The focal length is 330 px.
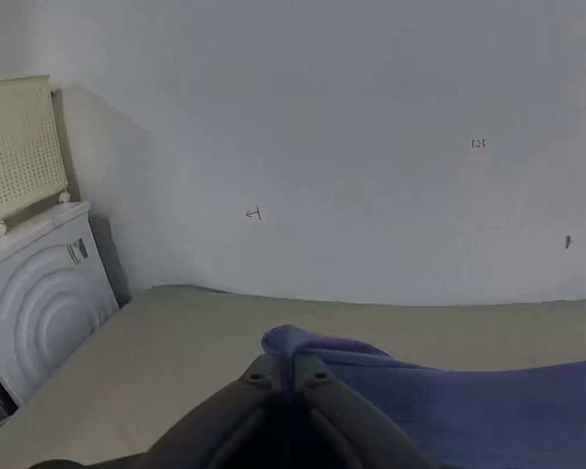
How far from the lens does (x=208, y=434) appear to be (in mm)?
67

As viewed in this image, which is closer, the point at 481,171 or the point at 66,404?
the point at 66,404

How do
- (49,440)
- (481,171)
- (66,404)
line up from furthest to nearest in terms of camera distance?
(481,171) > (66,404) > (49,440)

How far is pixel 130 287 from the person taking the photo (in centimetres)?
126.4

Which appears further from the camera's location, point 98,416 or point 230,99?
point 230,99

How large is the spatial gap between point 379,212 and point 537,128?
0.501 metres

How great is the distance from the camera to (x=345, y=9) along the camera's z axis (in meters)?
0.683

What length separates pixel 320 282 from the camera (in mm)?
1009

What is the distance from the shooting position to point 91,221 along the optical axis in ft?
3.892

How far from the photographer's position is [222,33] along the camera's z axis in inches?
30.63

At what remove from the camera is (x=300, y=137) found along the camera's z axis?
2.787 ft

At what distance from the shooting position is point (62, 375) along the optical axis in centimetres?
68.8

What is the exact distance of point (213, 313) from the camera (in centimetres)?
95.5

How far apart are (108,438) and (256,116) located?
2.856 ft

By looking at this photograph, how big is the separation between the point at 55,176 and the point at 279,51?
90.3 cm

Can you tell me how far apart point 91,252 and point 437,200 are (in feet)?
3.706

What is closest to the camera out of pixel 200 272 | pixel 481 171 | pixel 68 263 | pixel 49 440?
pixel 49 440

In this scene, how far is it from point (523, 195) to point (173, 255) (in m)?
1.139

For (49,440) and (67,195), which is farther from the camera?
(67,195)

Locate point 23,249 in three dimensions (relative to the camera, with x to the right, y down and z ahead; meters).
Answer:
(-0.780, 0.051, 0.736)

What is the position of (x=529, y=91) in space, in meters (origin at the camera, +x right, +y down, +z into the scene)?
(0.607, -0.359, 0.640)

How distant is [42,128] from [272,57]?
85.1cm

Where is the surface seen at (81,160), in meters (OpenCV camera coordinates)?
(-0.824, -0.283, 1.078)
